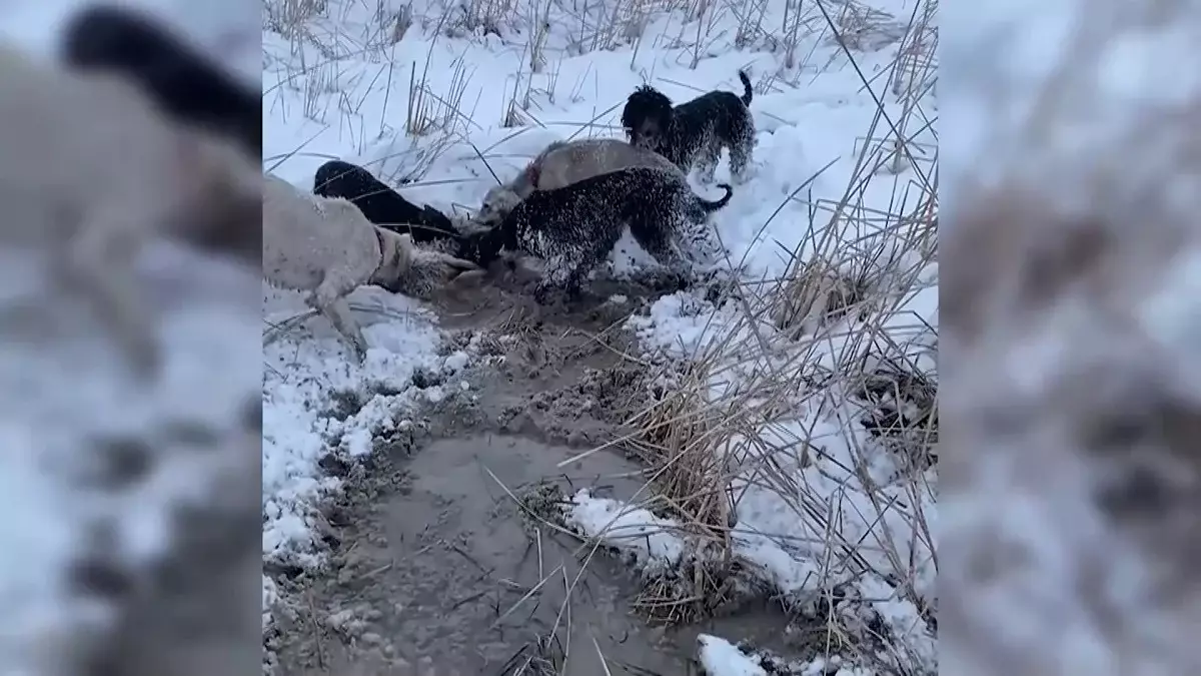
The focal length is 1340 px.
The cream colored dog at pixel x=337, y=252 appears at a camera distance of 4.7m.
